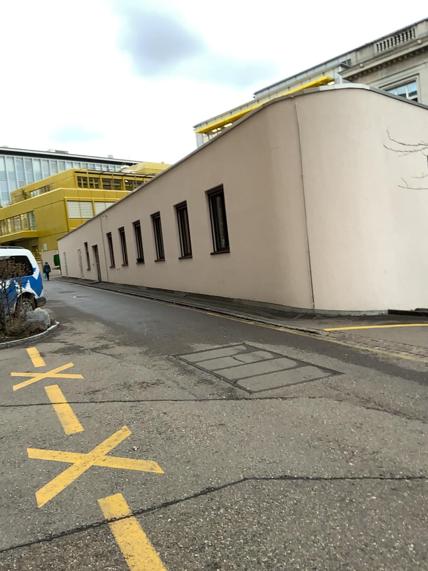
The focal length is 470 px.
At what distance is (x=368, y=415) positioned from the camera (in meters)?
3.88

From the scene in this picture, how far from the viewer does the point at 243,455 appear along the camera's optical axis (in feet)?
10.8

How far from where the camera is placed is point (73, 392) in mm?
4945

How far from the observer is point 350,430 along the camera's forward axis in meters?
3.59

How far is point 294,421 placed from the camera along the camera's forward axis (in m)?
3.85

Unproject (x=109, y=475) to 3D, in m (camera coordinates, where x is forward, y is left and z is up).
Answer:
(3.03, 0.66, -1.25)

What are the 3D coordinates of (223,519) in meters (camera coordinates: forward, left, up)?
(2.52, -0.05, -1.28)

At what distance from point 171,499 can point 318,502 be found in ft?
2.75

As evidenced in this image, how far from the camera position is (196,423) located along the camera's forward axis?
393cm

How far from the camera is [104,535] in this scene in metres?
2.48

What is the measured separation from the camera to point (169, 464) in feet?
10.6

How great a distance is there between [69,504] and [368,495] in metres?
1.72

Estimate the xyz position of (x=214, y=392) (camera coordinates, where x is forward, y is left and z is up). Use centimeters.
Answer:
(474, -1, -113)

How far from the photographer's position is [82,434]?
12.5 ft
